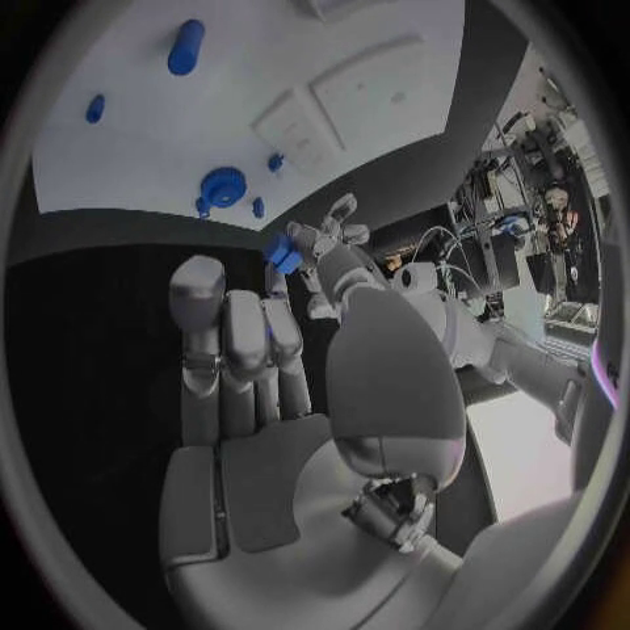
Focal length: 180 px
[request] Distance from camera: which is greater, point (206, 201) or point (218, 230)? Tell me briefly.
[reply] That would be point (218, 230).
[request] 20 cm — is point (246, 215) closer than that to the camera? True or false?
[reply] false
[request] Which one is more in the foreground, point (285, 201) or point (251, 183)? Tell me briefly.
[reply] It looks like point (251, 183) is nearer.
